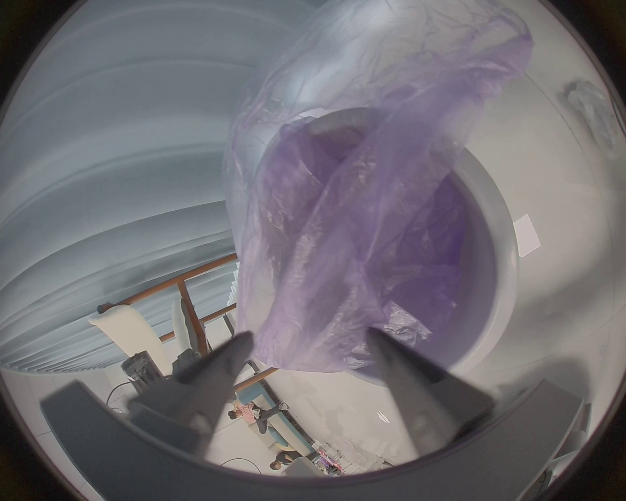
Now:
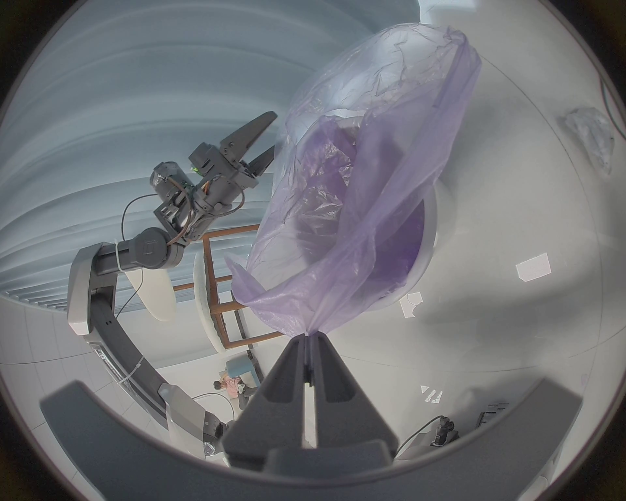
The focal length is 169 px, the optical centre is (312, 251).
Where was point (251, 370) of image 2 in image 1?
[262, 393]
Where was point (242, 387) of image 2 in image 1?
[257, 411]
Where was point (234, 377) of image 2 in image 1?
[247, 403]
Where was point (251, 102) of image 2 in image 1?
[195, 120]
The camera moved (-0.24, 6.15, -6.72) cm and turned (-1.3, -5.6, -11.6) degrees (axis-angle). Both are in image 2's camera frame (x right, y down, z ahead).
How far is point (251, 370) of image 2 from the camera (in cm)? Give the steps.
In image 1: (262, 393)
Lens distortion: too large to triangulate
Estimated depth ≈ 277.5 cm
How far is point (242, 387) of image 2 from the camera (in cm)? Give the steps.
In image 1: (257, 411)
Lens distortion: too large to triangulate
Estimated depth ≈ 240.8 cm
